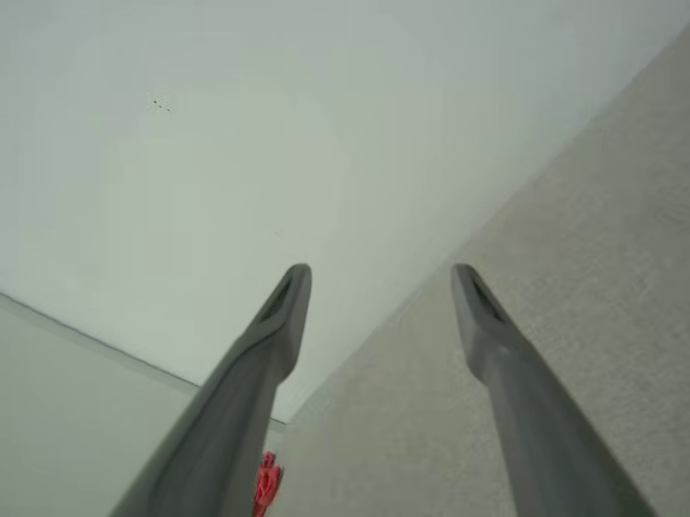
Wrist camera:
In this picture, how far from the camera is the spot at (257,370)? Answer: About 7.6 cm.
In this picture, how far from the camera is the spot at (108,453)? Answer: About 89.0 cm.
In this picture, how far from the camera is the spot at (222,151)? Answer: About 64.7 cm.
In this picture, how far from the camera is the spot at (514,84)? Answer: About 49.3 cm.
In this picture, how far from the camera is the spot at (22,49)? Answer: About 61.1 cm.
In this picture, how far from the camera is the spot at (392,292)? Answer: About 74.5 cm.
